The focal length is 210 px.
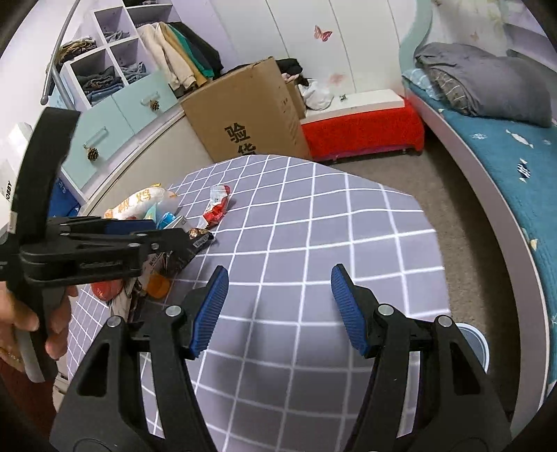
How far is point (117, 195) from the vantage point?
0.627 metres

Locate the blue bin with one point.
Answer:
(473, 344)

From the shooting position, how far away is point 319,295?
0.486 feet

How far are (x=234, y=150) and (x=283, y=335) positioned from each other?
102.1cm

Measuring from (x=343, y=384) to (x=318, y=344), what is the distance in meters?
0.033

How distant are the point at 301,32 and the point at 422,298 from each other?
1.562 meters

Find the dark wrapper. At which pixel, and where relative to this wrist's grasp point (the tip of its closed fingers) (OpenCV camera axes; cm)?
(200,240), offset (-8.9, -0.9, 9.5)

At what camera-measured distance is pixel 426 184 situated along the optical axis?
102.3 centimetres

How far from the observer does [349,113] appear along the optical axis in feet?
3.780

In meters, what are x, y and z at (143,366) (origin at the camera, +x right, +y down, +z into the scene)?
(-0.136, 0.150, 0.140)

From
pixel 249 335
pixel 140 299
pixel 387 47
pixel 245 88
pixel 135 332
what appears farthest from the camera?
pixel 387 47

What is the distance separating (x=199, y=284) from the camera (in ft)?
0.640

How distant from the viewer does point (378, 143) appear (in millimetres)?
1191

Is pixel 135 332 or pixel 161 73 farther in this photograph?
pixel 161 73

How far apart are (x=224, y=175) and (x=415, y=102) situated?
1371 mm

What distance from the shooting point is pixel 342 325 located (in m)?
0.126

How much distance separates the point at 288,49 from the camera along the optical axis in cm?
112.7

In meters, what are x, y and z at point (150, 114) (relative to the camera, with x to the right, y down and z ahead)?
(-0.632, -0.491, 0.817)
